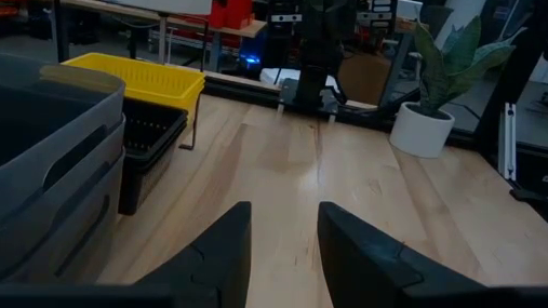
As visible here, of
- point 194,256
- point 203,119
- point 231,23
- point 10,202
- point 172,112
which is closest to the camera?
point 194,256

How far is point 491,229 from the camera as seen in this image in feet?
1.52

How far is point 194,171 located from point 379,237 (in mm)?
409

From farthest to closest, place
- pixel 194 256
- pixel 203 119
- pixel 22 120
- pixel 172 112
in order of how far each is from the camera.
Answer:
pixel 203 119 > pixel 172 112 > pixel 22 120 > pixel 194 256

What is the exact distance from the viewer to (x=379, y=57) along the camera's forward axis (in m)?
2.29

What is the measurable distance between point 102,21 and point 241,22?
102.87 inches

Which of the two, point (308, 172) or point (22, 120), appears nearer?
point (22, 120)

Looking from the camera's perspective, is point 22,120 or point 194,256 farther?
point 22,120

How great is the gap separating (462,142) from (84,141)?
28.48 inches

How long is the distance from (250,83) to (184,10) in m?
0.29

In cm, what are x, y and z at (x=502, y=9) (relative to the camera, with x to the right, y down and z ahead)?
(252.8, -160.8, 398.8)

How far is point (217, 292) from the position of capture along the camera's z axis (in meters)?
0.06

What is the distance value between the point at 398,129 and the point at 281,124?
21.8cm

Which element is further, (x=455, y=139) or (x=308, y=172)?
(x=455, y=139)

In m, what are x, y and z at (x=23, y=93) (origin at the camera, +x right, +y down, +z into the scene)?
(-0.175, -0.042, 0.235)

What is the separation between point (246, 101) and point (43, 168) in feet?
2.03

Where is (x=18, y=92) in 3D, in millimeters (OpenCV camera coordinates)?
(-178, -43, 235)

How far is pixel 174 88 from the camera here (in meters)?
0.45

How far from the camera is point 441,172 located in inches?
23.66

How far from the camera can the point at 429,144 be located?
0.64 m

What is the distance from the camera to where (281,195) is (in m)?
0.45

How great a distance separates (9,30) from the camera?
3782 mm

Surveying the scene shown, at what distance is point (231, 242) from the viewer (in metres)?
0.07
